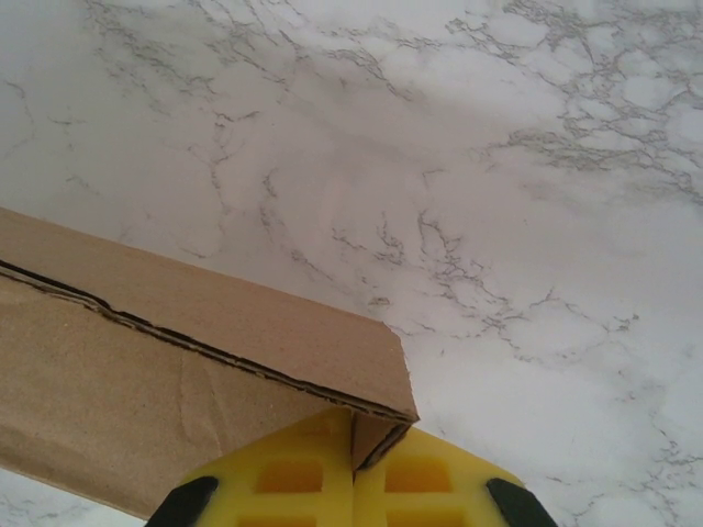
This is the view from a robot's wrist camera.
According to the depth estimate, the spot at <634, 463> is 253 millimetres from the camera.
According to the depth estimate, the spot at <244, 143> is 282 millimetres from the camera.
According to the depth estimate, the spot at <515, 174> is 277 millimetres from the camera.
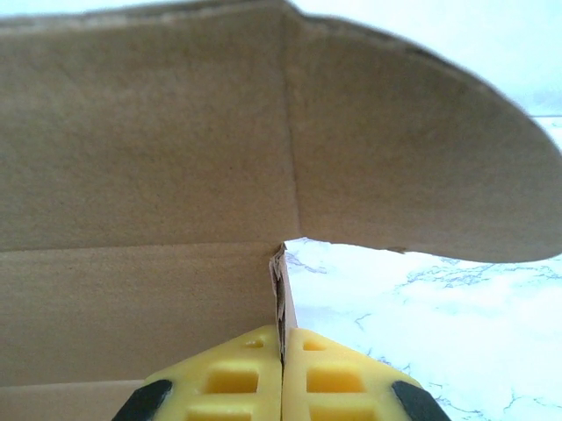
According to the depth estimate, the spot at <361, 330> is 265 millimetres from the camera.
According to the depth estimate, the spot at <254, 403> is 57 millimetres from the camera.
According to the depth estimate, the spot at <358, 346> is 255 millimetres from the camera.
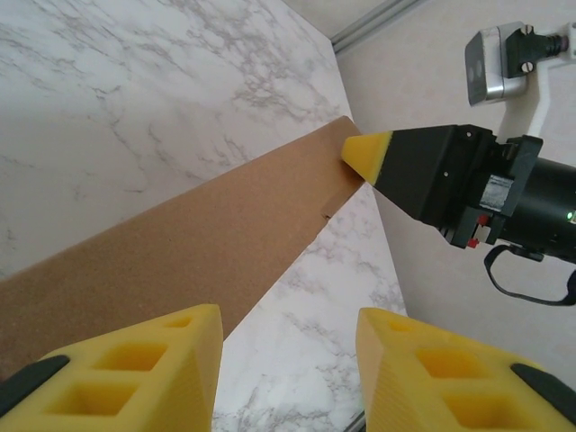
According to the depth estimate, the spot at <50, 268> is 104 millimetres from the camera.
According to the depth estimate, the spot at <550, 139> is 606 millimetres from the camera.
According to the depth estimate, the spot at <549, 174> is 200 millimetres from the camera.
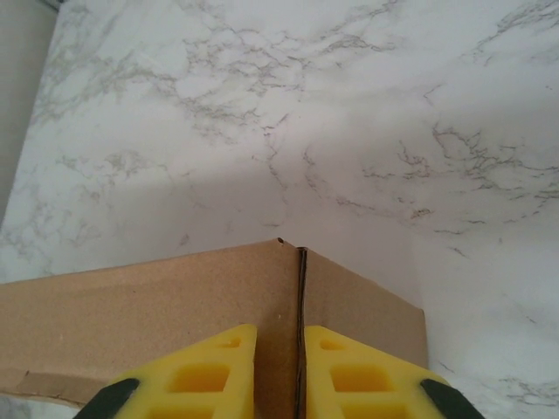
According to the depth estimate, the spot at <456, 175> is 225 millimetres from the camera.
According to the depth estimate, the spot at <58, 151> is 541 millimetres from the camera.
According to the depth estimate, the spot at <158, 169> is 394 millimetres from the camera.
